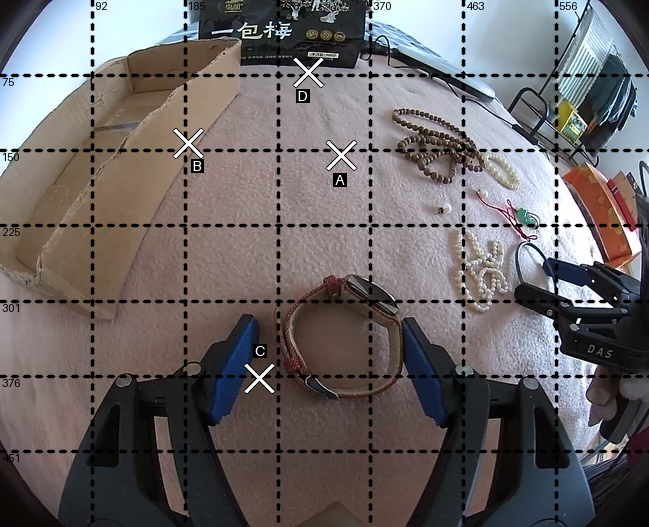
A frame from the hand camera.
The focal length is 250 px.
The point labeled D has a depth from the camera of 269 millimeters.
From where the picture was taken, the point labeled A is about 183 millimeters away.
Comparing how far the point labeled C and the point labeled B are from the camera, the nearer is the point labeled C.
